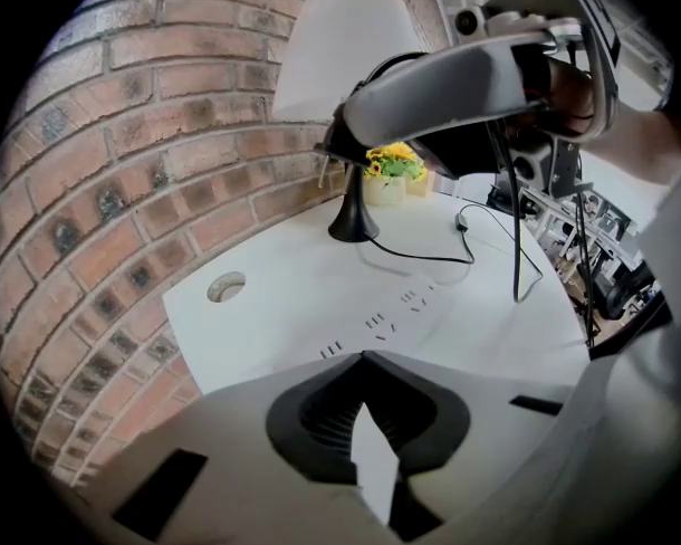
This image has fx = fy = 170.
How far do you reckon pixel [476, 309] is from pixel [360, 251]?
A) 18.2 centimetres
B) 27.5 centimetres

A

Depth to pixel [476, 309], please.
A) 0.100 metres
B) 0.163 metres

B

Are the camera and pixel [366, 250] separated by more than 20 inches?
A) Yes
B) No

B

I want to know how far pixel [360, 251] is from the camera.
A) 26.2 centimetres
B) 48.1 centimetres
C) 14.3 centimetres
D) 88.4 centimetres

A

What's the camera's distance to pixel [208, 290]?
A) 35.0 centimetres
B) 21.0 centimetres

B

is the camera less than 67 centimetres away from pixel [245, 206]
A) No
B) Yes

B

